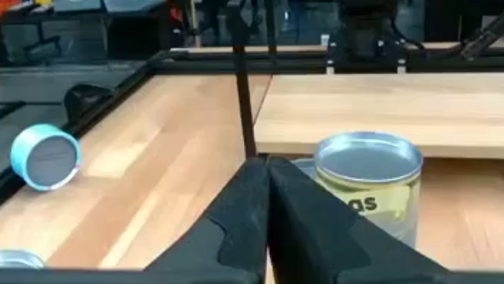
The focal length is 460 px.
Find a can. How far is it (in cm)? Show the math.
Position in the image: (368, 162)
Endpoints: (326, 139), (417, 199)
Apparent size = √((417 − 326)² + (199 − 139)²) = 109 px
True size ≈ 6.9 cm
Depth = focal length × true size ÷ apparent size = 460 × 6.9 ÷ 109 = 29.1 cm
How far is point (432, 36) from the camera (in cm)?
104.7
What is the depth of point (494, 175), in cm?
43.1
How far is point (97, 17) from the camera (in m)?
2.116
